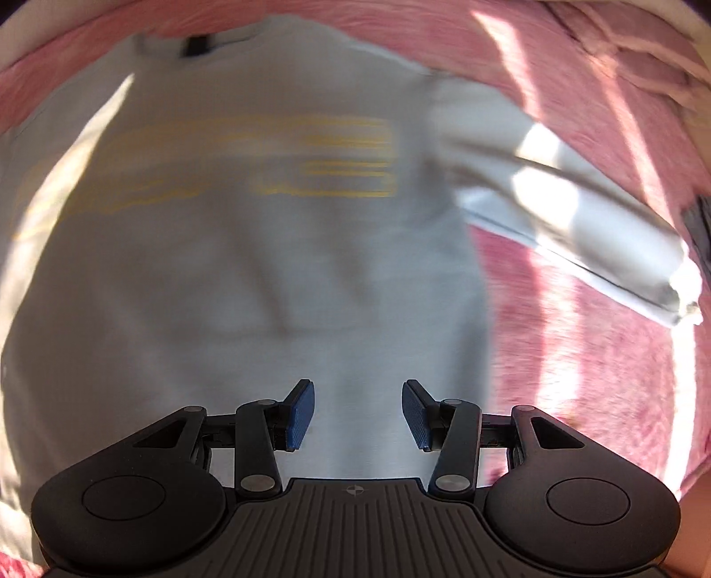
Question: Quick check: how far is the surface at <535, 314> from the pink fluffy blanket at <578, 356>?
Answer: approx 5.6 cm

Question: If I'm looking through this camera, how far away is the pink fluffy blanket at <578, 356>?
Answer: It's roughly 21.6 cm from the lens.

Question: Estimate the camera's range to the light blue sweatshirt at <249, 276>.
Answer: Its depth is about 18.8 cm.

Question: what depth is the surface at <589, 395> at
Answer: About 21.0 cm from the camera.

